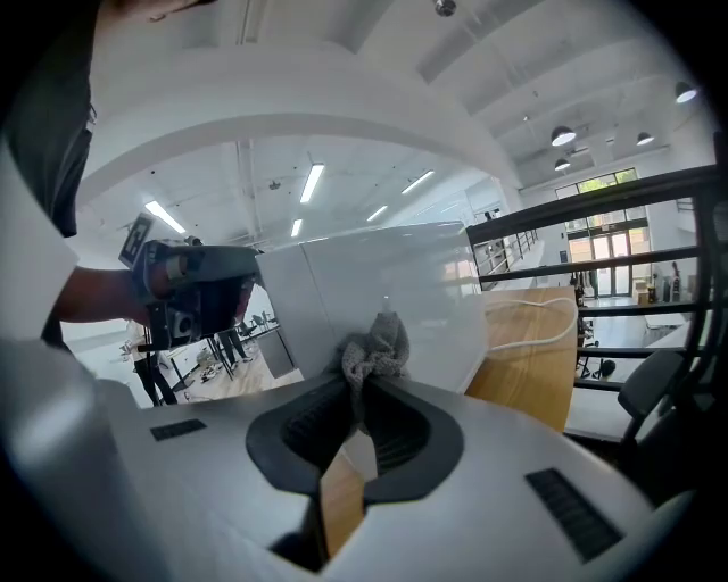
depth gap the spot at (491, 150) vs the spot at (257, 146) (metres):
0.73
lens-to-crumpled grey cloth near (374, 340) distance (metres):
0.11
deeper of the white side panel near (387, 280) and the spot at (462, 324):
spot at (462, 324)
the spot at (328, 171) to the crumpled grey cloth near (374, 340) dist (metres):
4.63
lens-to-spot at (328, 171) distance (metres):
3.63
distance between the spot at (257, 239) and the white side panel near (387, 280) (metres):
6.47
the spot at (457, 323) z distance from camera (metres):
0.19
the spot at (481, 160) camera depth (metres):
2.35
